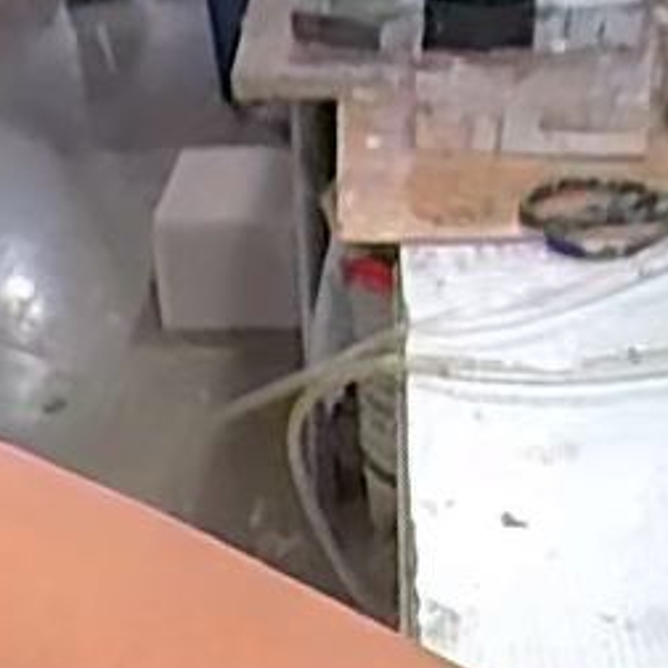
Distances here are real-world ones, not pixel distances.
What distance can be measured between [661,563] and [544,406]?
15.5 centimetres

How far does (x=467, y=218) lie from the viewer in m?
1.003

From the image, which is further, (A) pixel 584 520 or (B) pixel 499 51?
(B) pixel 499 51

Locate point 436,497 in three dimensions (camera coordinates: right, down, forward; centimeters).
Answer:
(5.0, 7.9, 73.9)

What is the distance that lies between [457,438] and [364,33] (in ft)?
1.763

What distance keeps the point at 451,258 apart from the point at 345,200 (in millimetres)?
96

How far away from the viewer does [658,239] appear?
981 millimetres

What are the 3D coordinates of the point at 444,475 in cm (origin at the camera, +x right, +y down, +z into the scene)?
(5.5, 7.0, 75.6)

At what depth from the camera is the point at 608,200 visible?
1.013 metres

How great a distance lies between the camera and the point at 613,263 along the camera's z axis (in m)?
0.951

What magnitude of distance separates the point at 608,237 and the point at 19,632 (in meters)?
0.815

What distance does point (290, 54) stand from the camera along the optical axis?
1.274m

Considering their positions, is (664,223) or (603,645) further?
(664,223)

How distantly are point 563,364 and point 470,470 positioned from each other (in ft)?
0.397

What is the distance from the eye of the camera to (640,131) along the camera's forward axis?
3.633 feet

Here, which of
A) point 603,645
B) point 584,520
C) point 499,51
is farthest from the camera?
point 499,51

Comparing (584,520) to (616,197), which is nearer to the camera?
(584,520)

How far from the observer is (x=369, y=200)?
1.020 m

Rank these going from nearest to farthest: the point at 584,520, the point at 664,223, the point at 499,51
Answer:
the point at 584,520 < the point at 664,223 < the point at 499,51

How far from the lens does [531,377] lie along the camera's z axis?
0.835m

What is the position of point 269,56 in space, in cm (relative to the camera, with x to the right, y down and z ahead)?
(-5.4, -22.8, 128.7)

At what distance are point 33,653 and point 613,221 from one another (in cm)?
83.6

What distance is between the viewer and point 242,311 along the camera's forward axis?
264.3 centimetres
